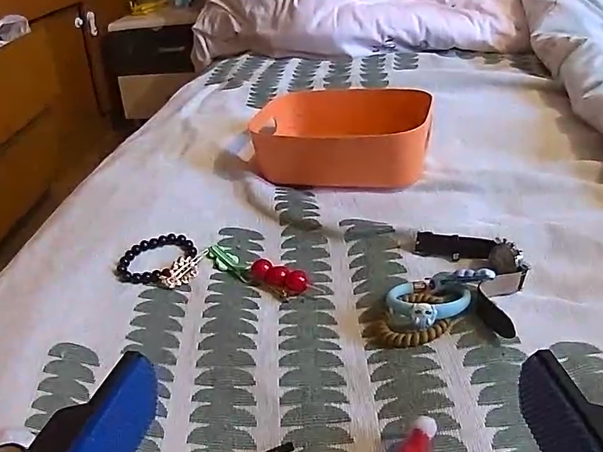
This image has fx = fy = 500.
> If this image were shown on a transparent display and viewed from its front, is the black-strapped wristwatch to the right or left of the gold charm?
Right.
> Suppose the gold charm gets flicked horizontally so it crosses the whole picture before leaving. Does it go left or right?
Right.
